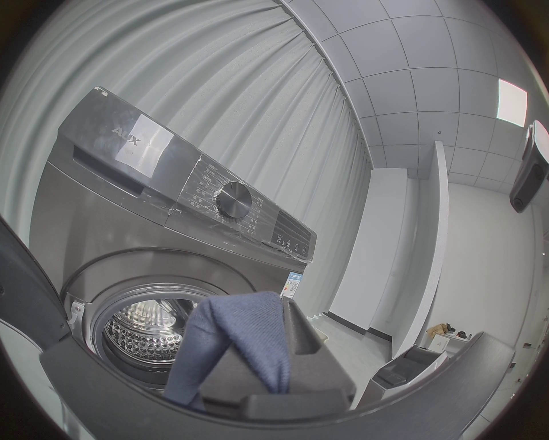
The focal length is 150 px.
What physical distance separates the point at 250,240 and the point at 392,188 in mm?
3029

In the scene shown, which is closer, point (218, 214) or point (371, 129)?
point (218, 214)

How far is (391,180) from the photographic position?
90.53 inches

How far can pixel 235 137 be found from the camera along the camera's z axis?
2.458 ft

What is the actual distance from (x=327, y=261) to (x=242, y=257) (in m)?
1.619

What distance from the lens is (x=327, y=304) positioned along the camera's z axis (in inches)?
78.07

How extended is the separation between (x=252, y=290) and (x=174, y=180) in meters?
0.263

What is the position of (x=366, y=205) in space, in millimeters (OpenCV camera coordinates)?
(1695, -248, 2428)

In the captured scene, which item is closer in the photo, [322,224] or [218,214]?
[218,214]

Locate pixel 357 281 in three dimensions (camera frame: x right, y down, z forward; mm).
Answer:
(1319, 981, 2045)

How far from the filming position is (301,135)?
3.624ft

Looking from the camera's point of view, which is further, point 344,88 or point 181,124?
point 344,88

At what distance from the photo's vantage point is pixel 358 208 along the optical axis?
2.175 meters

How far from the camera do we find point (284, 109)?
95.8 centimetres

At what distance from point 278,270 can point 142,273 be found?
0.276 metres

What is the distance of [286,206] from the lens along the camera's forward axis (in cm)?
109.0

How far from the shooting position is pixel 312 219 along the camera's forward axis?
1319mm
